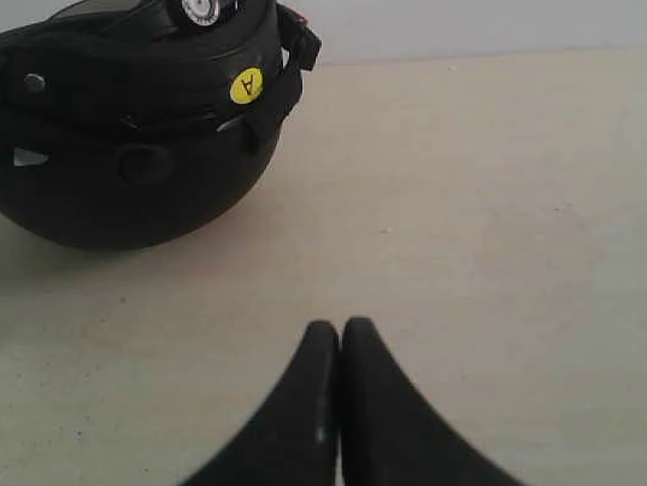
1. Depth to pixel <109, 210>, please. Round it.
About 33 cm
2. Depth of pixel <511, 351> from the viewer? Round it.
About 33 cm
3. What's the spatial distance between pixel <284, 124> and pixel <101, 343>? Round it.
About 28 cm
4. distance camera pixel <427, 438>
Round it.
About 8 cm
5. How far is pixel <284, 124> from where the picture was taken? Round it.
About 56 cm
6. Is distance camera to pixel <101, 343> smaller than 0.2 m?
Nope
